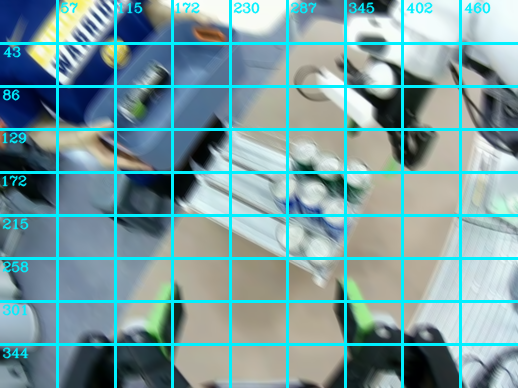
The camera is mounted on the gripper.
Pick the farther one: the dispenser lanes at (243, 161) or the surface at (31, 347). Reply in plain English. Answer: The surface at (31, 347) is the farther one.
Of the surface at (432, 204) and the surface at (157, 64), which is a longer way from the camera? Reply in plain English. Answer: the surface at (432, 204)
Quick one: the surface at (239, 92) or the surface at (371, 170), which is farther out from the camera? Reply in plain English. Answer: The surface at (239, 92), I'd say.
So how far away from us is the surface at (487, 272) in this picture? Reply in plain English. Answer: Roughly 606 mm from the viewpoint.
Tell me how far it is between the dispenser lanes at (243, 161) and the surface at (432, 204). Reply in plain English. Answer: ~463 mm
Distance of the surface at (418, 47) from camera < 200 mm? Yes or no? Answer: no
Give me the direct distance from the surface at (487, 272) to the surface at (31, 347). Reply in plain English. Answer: Straight line: 2703 mm.
